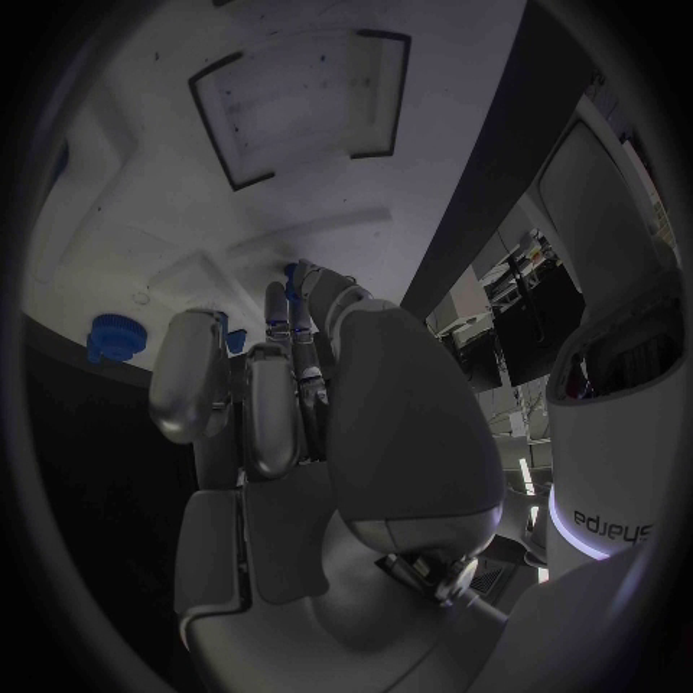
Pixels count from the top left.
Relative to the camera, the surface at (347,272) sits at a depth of 16 cm.
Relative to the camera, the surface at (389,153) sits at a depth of 6 cm.
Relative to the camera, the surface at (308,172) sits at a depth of 8 cm.
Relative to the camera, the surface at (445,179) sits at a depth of 10 cm.
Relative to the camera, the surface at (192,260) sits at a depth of 10 cm.
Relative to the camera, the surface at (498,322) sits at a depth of 89 cm.
